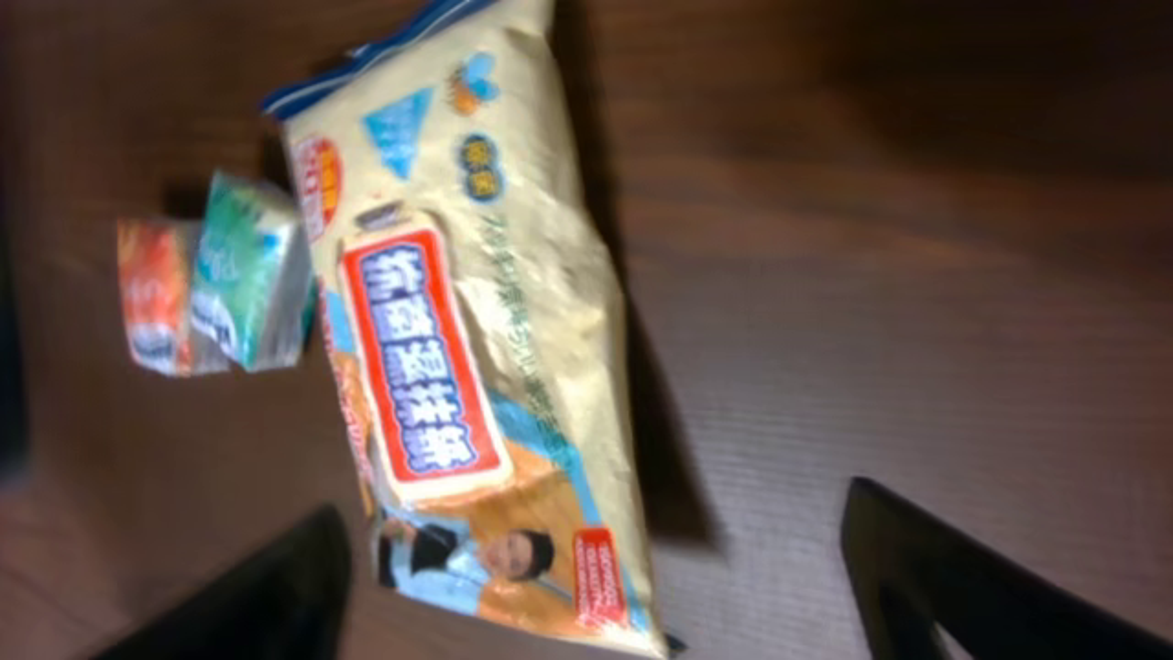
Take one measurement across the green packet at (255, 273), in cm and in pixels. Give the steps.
Actual size ≈ 7.7 cm
Edges: (238, 363), (273, 187)
Size in the image = √((273 - 238)² + (363 - 187)²) = 179 px
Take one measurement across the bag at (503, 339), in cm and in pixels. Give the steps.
Actual size ≈ 10.6 cm
Edges: (338, 379), (622, 311)
Size in the image = √((622 - 338)² + (379 - 311)²) = 292 px
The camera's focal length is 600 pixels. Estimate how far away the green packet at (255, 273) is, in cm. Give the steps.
Depth = focal length × actual size / size in the image = 600 × 7.7 / 179 = 25.8 cm
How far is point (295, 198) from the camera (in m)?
0.268
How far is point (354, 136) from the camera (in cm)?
20.0
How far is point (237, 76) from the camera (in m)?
0.277
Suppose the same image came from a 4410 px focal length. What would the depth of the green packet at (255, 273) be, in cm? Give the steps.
Depth = focal length × actual size / size in the image = 4410 × 7.7 / 179 = 189.7 cm
